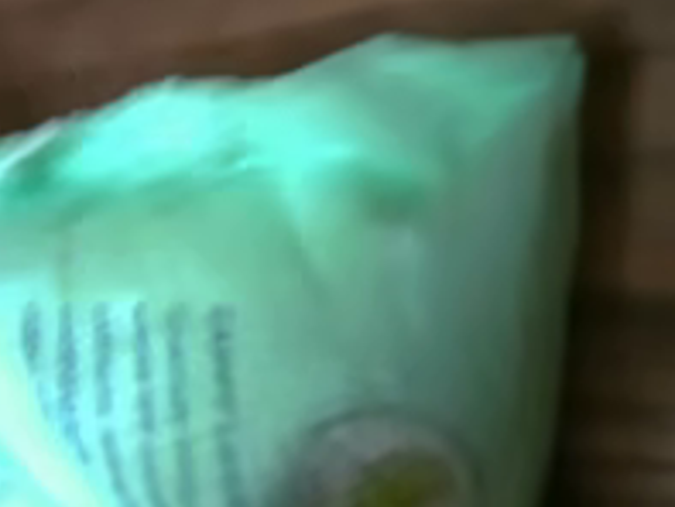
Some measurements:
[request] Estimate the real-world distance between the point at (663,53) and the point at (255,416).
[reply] 1.6 inches or so.
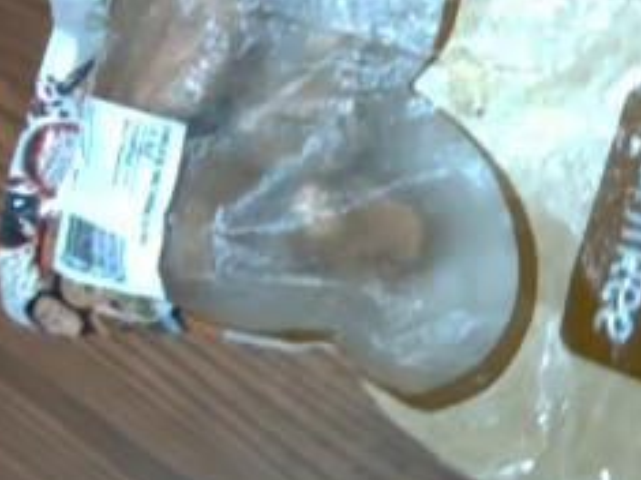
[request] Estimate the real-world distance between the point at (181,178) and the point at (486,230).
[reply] 3.1 inches or so.
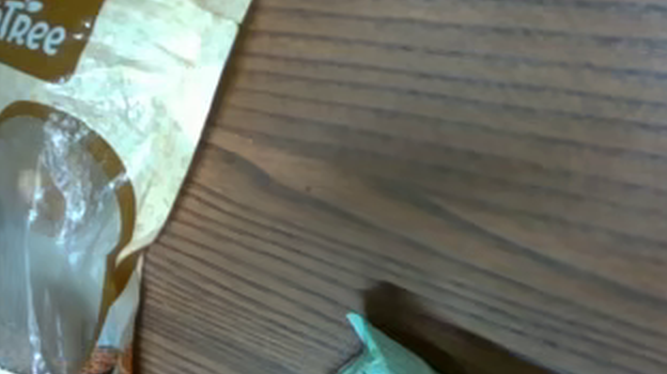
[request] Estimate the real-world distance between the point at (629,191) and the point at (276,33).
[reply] 4.5 inches or so.
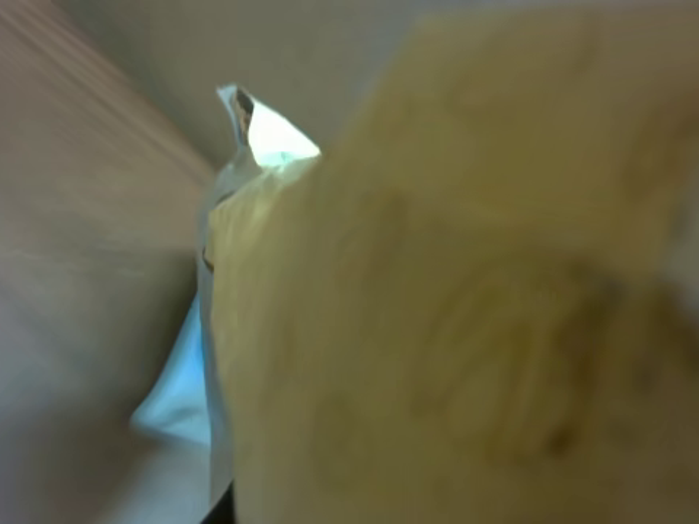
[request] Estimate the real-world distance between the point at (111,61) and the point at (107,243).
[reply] 6.0 inches or so.
